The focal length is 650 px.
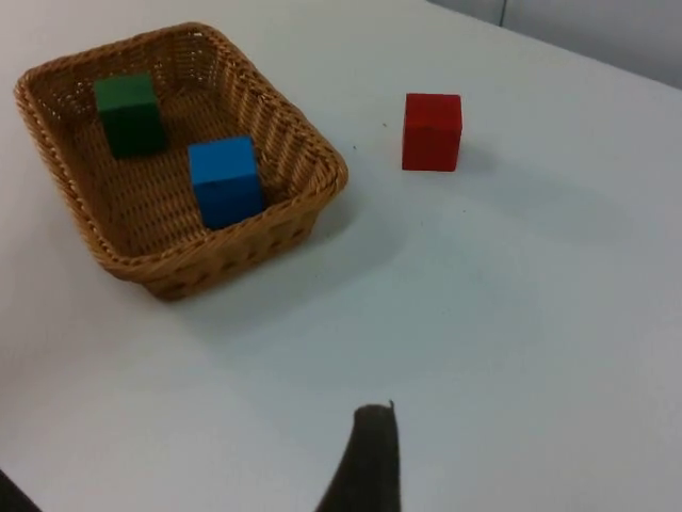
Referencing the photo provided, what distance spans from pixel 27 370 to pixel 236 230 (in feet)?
0.57

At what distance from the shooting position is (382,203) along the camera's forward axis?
563 millimetres

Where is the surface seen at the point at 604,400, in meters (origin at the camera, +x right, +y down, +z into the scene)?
(0.176, 0.084, 0.435)

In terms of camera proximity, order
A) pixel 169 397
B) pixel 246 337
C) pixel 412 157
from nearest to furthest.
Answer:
pixel 169 397 → pixel 246 337 → pixel 412 157

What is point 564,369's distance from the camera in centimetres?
45.1

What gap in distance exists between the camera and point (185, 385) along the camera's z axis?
44.5 cm

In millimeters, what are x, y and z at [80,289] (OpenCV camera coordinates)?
(-198, 12, 501)

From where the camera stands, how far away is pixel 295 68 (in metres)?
0.70

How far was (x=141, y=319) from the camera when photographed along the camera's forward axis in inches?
18.97

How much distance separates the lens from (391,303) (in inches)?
19.29

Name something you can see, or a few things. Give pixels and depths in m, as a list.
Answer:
- red cube [431,130]: 0.556 m
- basket [321,171]: 0.508 m

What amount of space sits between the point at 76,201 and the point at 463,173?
32.5cm

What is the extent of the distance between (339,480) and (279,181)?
1.597 feet

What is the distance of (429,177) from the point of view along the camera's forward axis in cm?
58.4

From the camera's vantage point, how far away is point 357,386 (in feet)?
1.45

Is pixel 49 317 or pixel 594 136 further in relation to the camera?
pixel 594 136

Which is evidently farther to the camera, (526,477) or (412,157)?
(412,157)

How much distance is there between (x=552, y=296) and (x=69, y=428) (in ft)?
1.16
